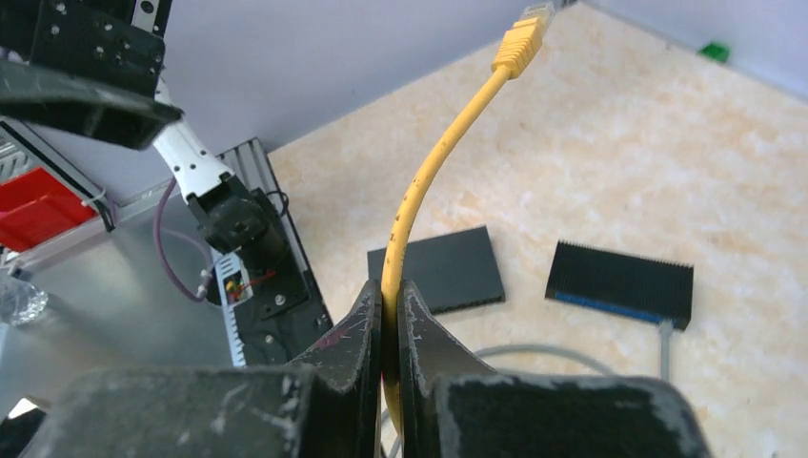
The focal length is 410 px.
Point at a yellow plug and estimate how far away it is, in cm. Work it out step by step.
Position in the image: (520, 47)
Endpoints: (508, 31), (540, 45)
Apparent span = √((540 − 508)² + (45 − 31)²) = 35 px
Physical span ≈ 1.4 cm
Distance = focal length × physical span / apparent span = 410 × 1.4 / 35 = 16.4 cm
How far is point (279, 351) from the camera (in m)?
0.51
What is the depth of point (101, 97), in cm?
15.8
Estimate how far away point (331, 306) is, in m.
0.54
